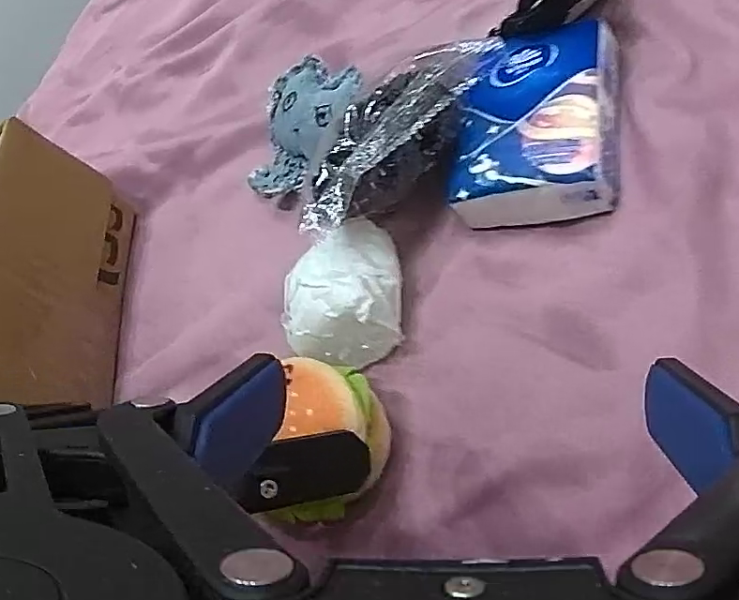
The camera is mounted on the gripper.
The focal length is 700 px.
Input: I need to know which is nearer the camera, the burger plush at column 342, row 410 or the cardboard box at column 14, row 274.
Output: the burger plush
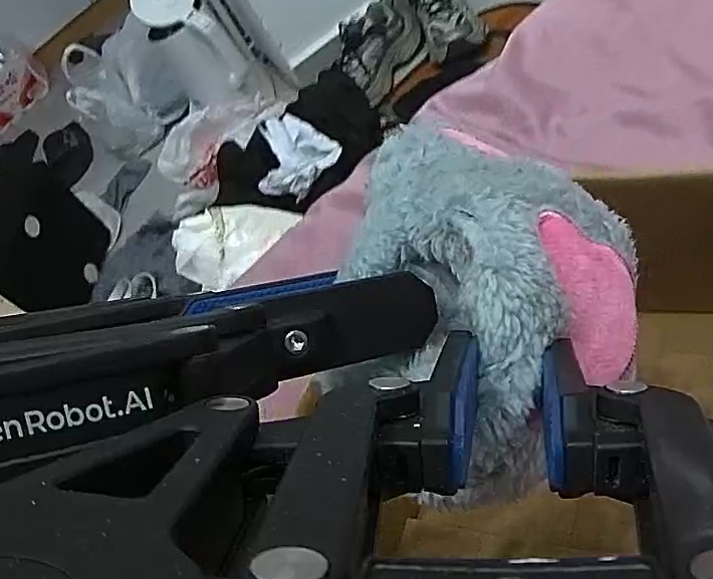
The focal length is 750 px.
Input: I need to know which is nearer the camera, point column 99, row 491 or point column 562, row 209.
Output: point column 99, row 491
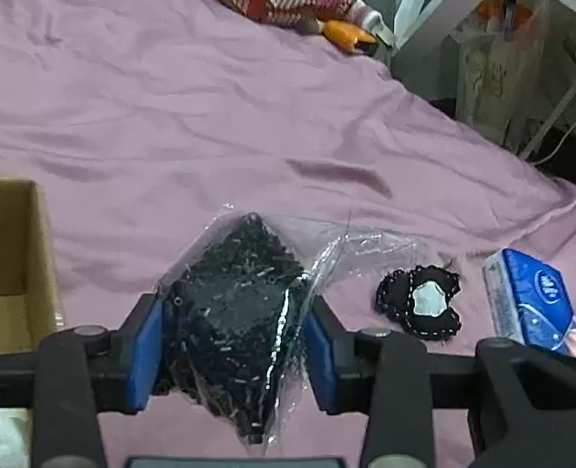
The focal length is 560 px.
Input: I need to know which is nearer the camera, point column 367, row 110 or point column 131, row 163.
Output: point column 131, row 163
